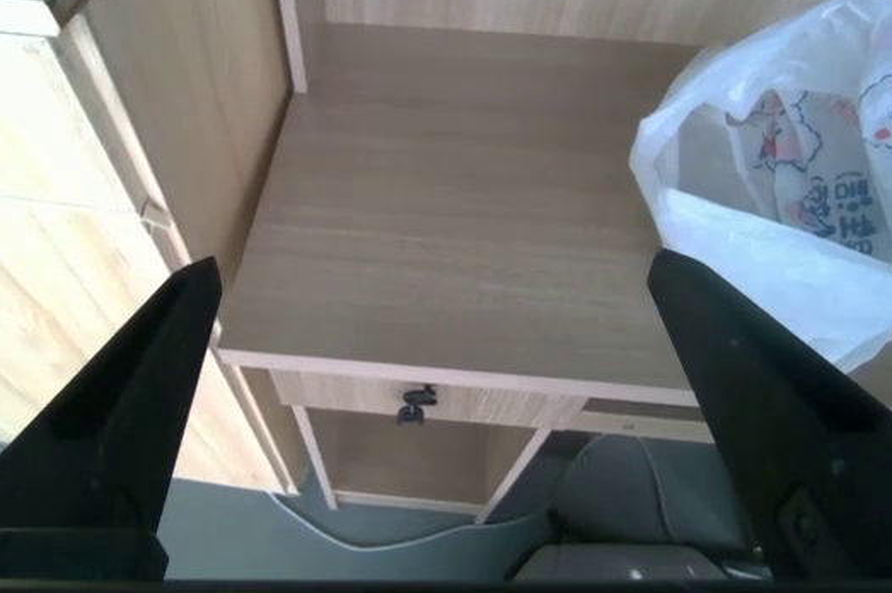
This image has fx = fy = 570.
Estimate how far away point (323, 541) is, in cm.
103.8
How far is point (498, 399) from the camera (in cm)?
52.2
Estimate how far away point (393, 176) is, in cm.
56.2
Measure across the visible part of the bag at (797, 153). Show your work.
Physical span ≈ 27.0 cm
Edges: (750, 38), (879, 352)
Apparent span = √((879 − 750)² + (352 − 38)²) = 339 px
